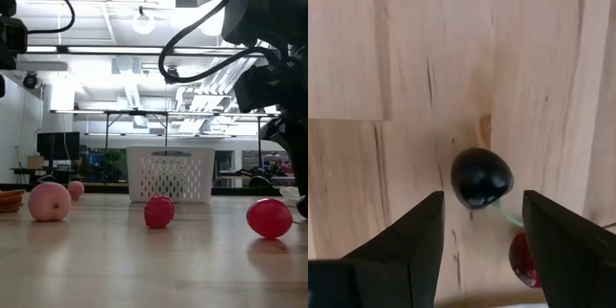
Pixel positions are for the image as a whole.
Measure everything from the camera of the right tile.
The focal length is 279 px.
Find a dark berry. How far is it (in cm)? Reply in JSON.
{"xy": [481, 178], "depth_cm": 10.9}
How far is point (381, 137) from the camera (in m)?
0.13
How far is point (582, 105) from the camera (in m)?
0.12
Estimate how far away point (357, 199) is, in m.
0.14
